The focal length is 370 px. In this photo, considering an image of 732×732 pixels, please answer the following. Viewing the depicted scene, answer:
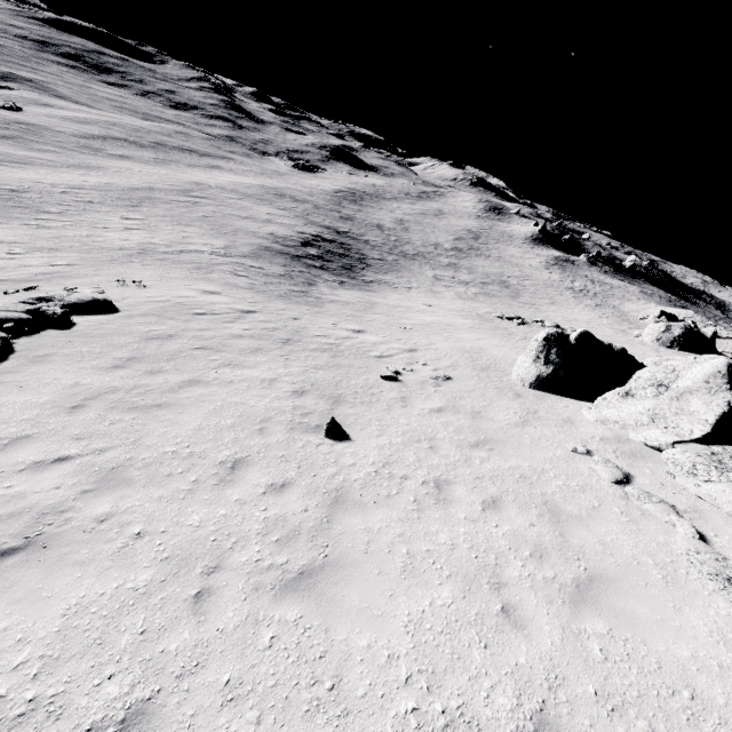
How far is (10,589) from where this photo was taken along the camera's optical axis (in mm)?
4598

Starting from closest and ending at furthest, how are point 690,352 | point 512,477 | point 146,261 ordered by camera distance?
point 512,477 → point 146,261 → point 690,352

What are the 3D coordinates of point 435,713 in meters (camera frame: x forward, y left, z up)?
(3.94, -0.75, -3.74)

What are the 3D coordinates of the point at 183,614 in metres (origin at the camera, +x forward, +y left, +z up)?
(4.63, 2.31, -3.15)

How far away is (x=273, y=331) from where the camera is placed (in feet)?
51.8

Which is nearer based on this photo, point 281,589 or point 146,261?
point 281,589

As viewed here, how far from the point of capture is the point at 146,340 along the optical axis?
12.3m

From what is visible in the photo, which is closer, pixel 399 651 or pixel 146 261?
pixel 399 651

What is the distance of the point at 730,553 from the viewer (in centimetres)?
655

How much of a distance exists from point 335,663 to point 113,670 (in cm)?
242

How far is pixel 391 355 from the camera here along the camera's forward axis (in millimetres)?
16250

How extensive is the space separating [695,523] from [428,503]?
534 cm

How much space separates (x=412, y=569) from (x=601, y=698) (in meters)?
2.56

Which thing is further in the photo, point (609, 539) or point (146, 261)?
point (146, 261)

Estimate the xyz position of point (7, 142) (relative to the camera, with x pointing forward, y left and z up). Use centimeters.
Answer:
(4938, 4837, 3017)

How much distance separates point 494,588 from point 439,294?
3762cm

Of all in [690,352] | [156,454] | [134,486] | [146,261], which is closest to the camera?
[134,486]

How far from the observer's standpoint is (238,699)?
387 cm

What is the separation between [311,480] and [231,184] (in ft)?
216

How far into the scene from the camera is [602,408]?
12.0m

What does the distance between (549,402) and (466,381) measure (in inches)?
116

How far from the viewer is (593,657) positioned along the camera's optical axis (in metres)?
4.67

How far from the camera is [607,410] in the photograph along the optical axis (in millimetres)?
11859
